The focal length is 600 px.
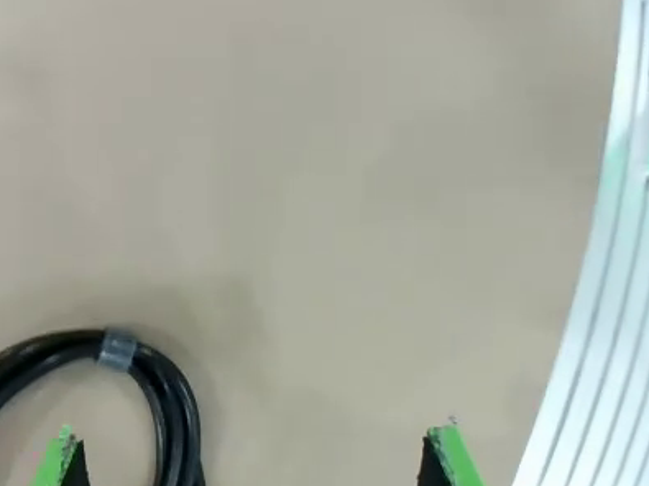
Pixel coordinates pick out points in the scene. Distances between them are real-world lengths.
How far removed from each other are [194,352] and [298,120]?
10.9 centimetres

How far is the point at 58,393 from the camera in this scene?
0.224m

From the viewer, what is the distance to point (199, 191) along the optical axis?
0.244 m

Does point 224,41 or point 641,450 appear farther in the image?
point 641,450

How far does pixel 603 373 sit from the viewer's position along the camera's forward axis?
18.40 inches

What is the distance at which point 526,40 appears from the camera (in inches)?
11.43

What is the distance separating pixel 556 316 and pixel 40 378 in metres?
0.243

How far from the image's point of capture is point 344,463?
0.252 m

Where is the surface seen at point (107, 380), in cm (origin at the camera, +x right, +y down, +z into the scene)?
(-8.9, 5.6, 22.9)

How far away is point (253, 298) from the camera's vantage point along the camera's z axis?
247 millimetres

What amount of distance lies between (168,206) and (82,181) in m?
0.038

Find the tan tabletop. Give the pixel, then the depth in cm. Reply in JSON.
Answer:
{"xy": [306, 133], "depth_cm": 25.7}

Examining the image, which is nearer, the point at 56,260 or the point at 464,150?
the point at 56,260

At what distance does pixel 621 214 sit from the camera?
1.575ft

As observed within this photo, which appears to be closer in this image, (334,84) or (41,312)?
(41,312)

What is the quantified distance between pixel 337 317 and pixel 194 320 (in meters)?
0.061

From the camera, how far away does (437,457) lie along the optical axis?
0.132 metres

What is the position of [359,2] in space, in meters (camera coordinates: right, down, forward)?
(0.018, -0.114, 0.268)

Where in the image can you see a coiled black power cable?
(120, 352)
